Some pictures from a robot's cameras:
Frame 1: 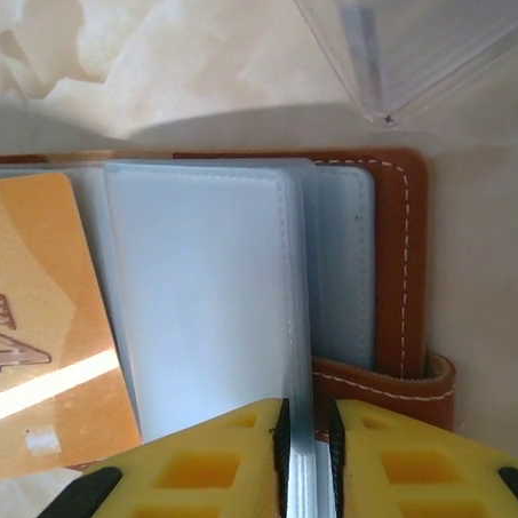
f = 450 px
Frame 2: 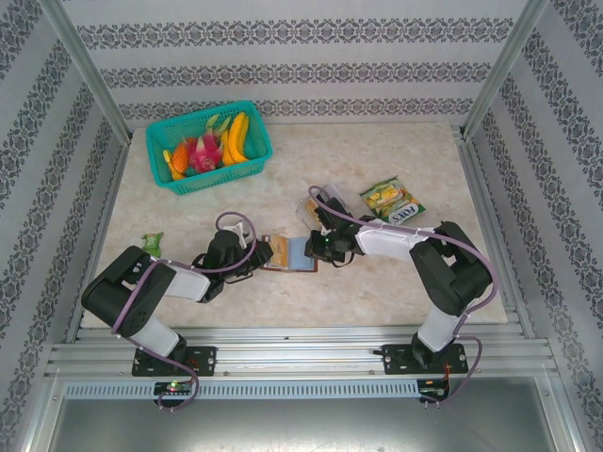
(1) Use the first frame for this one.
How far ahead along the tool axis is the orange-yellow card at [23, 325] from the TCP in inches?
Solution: 1.2 inches
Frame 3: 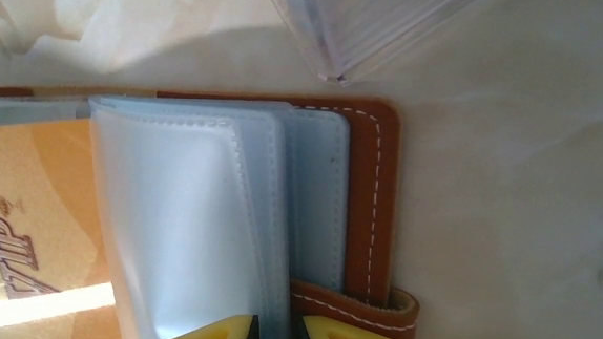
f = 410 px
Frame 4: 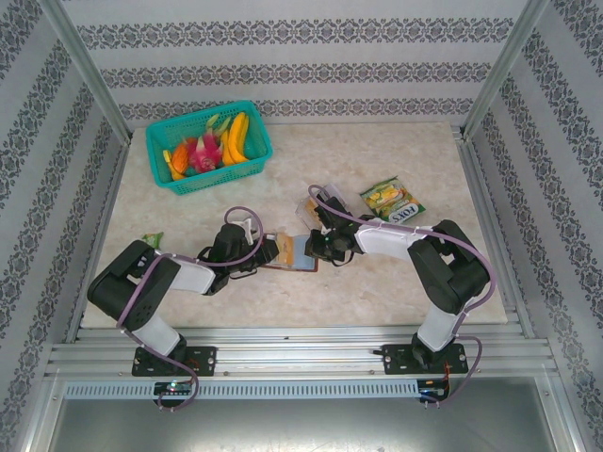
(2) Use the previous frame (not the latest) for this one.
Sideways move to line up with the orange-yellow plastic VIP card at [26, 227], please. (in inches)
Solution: 2.8 inches to the left
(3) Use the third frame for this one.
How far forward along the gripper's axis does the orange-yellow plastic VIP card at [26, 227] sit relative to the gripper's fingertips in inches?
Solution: 1.1 inches
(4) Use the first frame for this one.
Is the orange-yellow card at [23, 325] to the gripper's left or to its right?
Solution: Left
